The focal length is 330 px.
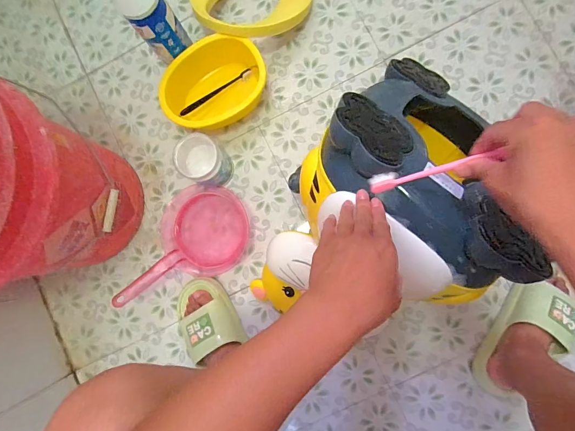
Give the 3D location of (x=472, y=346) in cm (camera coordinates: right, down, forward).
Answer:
(36.3, 25.7, 65.1)

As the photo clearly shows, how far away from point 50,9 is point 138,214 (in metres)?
0.550

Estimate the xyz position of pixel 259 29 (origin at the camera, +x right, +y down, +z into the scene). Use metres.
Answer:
(-0.060, -0.397, 0.697)

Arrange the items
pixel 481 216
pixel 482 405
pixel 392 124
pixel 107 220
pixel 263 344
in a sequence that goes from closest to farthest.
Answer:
pixel 263 344, pixel 481 216, pixel 392 124, pixel 107 220, pixel 482 405

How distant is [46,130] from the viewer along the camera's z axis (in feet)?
1.439

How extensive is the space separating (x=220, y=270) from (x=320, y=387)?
31.4 cm

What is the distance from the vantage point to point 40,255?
0.441m

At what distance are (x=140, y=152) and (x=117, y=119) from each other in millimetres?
100

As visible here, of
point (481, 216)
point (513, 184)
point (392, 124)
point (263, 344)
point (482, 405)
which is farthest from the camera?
point (482, 405)

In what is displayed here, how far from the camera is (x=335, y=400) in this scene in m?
0.664

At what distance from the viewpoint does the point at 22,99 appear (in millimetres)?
425

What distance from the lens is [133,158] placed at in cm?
71.9

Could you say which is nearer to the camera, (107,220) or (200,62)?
(107,220)

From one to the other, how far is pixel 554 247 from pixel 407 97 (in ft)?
1.049

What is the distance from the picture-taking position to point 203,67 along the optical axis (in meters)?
0.657

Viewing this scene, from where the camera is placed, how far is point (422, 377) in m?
0.653

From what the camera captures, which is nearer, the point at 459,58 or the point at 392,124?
the point at 392,124

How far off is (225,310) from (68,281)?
0.369 meters

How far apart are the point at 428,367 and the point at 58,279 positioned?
2.629 ft

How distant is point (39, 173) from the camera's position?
0.410 meters

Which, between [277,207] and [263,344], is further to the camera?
[277,207]

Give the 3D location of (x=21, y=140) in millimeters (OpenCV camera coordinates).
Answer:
(-322, -91, 391)

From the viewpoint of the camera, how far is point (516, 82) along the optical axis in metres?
0.687
